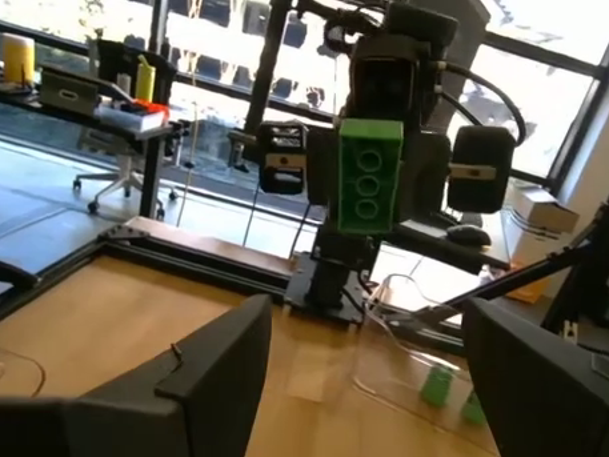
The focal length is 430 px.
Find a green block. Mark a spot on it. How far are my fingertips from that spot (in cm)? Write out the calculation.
Where the fingertips would meet: pixel (369, 316), depth ≈ 11.0 cm
Green block: pixel (439, 379), depth ≈ 58.7 cm
Ahead = object depth - fingertip depth = 58.7 - 11.0 = 47.7 cm
Right of the fingertips ≈ 14.0 cm
Down from the fingertips ≈ 16.9 cm
Straight-line distance = sqrt(ahead^2 + right^2 + down^2) = sqrt(47.7^2 + 14.0^2 + 16.9^2) = 52.5 cm
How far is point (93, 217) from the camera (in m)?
2.655
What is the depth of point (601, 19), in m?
2.965
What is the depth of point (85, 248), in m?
0.662
